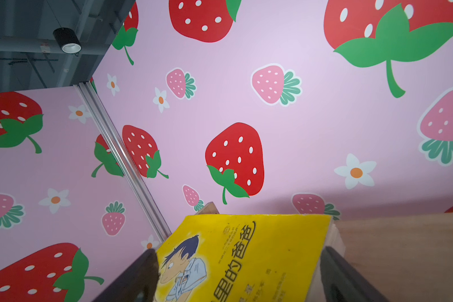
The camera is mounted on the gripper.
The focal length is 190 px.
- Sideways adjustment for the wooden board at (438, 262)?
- 13.2 centimetres right
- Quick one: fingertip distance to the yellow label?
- 3.9 centimetres
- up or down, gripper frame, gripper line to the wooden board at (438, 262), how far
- 3.0 centimetres down
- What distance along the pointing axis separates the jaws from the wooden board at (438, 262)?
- 1.8 centimetres
